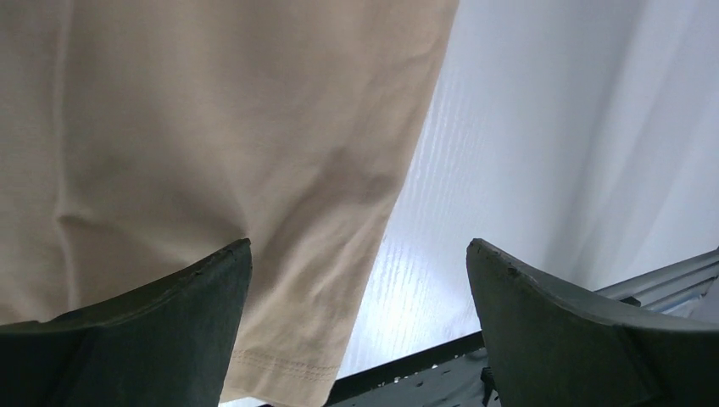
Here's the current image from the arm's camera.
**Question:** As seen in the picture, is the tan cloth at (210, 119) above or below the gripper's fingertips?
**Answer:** above

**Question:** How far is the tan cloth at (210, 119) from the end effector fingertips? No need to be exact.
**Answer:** 74 millimetres

